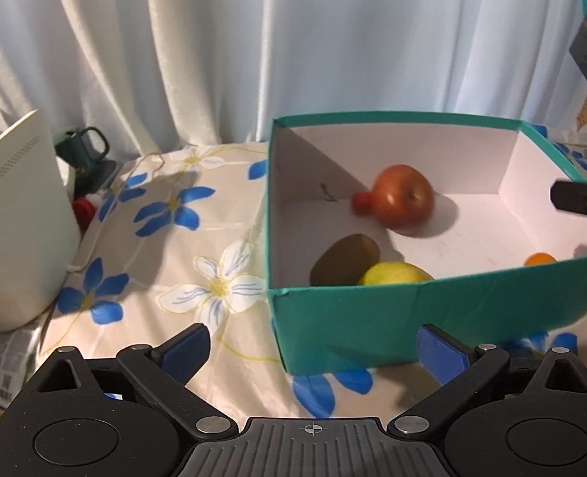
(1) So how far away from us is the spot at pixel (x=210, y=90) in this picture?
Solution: 42.8 centimetres
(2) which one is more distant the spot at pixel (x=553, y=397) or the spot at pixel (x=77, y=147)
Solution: The spot at pixel (x=77, y=147)
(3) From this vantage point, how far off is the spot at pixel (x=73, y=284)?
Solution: 31.8 centimetres
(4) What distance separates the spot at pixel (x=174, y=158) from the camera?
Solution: 47.7 centimetres
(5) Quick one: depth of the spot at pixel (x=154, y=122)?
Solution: 47.8 centimetres
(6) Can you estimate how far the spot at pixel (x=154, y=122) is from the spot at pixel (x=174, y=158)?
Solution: 7.4 centimetres
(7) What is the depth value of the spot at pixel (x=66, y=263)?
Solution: 33.1 centimetres
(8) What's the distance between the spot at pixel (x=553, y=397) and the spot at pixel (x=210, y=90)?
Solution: 48.0 centimetres
